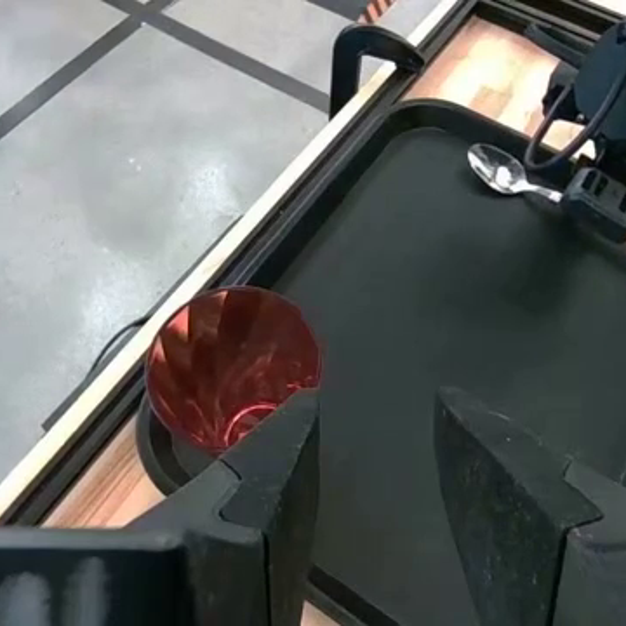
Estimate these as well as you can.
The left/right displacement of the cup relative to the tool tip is 7.2cm left.
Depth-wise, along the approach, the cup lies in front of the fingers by 22.5cm.
